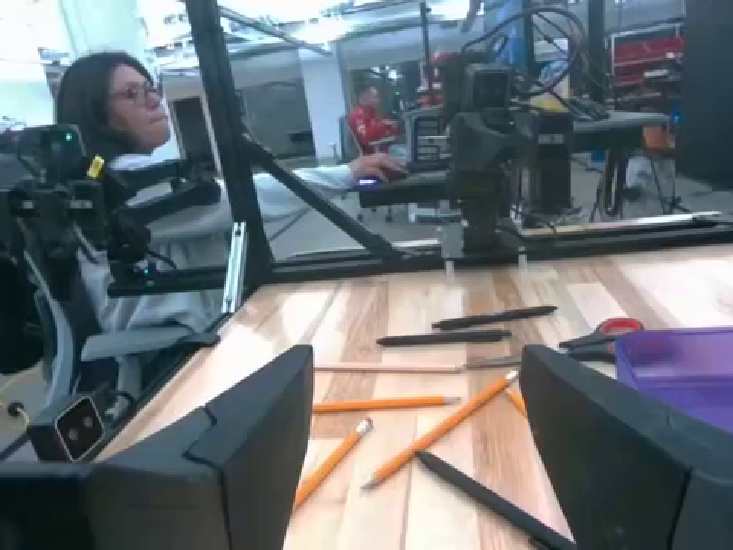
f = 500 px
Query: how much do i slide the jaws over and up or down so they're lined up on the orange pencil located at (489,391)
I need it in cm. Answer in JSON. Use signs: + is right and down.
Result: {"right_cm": 8.8, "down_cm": 18.5}
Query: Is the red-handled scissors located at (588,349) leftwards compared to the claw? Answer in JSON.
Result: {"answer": false}
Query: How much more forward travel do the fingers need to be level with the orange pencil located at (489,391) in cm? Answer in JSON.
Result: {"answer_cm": 27.0}
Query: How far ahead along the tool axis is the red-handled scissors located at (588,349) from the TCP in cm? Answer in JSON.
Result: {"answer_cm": 31.8}
